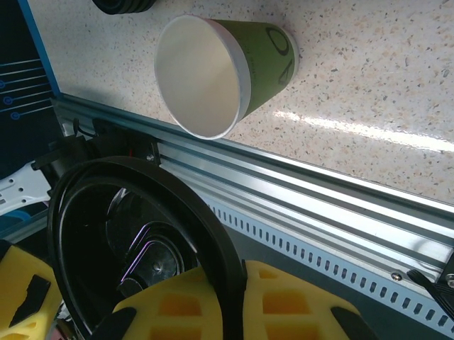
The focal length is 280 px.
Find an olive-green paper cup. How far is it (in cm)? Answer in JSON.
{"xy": [220, 69], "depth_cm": 27.1}
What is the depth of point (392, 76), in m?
0.216
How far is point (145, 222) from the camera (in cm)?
10.7
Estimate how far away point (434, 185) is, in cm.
23.2
